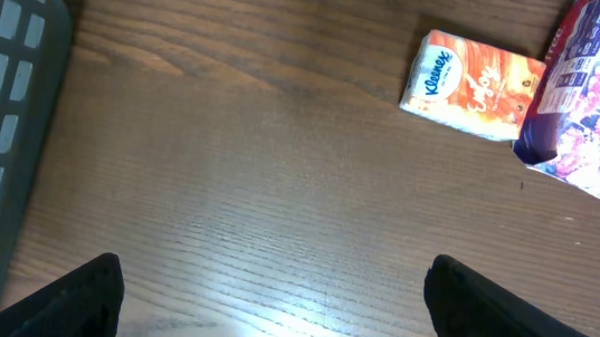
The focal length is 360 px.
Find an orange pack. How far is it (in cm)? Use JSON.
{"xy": [474, 80], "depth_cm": 22.9}
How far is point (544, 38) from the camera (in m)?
0.25
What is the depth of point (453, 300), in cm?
8.2
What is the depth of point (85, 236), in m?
0.29
